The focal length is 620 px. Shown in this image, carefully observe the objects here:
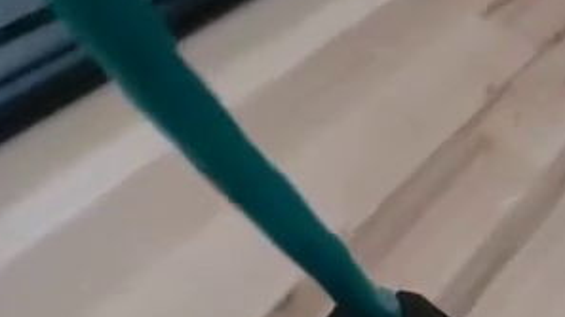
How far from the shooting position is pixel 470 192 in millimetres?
272

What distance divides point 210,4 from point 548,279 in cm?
22.1

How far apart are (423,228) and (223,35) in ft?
0.500

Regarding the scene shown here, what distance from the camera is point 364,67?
0.325 m

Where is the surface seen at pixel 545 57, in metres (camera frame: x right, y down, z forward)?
(0.146, -0.056, 0.341)

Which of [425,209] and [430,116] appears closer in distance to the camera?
[425,209]

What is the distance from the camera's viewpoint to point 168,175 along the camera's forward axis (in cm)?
26.8

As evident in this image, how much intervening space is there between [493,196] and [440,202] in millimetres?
26

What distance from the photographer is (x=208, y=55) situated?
0.324 metres

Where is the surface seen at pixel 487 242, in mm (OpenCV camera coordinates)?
(87, 35, 254)

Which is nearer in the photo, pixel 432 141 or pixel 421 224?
pixel 421 224

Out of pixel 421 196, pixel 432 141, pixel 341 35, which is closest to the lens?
pixel 421 196

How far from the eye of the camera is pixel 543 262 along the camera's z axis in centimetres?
24.8

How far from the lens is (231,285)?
9.19 inches

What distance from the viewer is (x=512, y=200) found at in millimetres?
270

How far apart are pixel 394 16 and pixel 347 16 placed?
0.028 m

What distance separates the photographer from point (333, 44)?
13.24 inches
